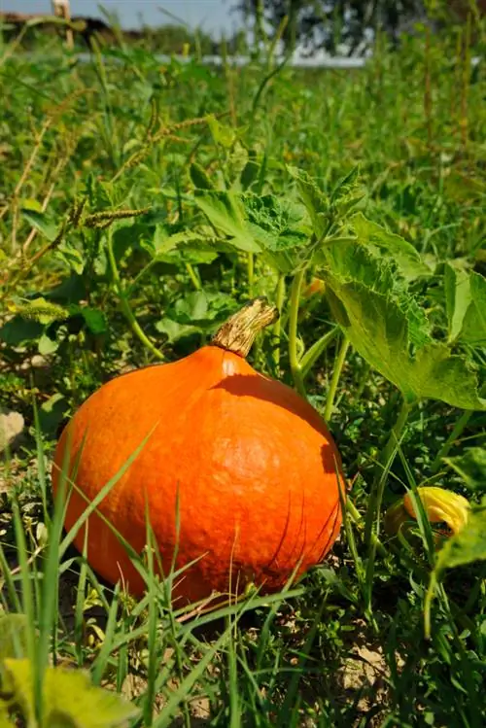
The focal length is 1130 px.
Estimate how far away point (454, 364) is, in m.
0.705
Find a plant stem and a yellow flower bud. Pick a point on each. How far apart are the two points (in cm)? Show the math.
Plant stem: pixel (384, 469), depth ≈ 75.4 cm
Yellow flower bud: pixel (432, 507), depth ≈ 75.9 cm
Gap across the image ≈ 4.2 cm
Depth gap = 75.9 - 75.4 = 0.5 cm
Straight-line distance = √(gap across the image² + depth gap²) = √(4.2² + 0.5²) = 4.2 cm
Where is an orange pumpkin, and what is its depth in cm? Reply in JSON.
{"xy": [204, 470], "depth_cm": 74.8}
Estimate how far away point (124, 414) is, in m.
0.787
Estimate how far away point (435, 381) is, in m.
0.719
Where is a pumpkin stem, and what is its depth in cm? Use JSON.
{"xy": [245, 327], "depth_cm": 81.6}
